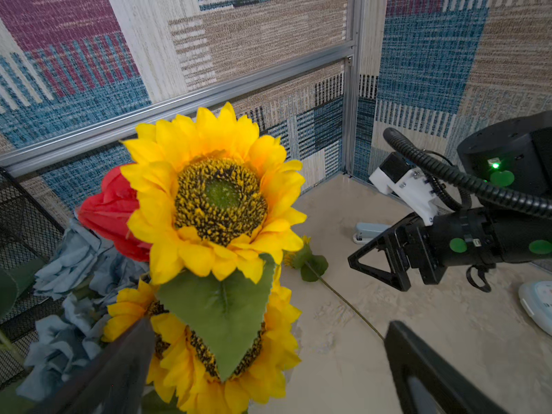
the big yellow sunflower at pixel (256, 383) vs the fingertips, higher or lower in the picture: Lower.
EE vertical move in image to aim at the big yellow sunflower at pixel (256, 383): Down.
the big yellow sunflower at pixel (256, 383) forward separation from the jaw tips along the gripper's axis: 1.7 cm.
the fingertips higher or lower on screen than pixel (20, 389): Higher.
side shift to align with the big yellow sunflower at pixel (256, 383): Left 1.3 cm.
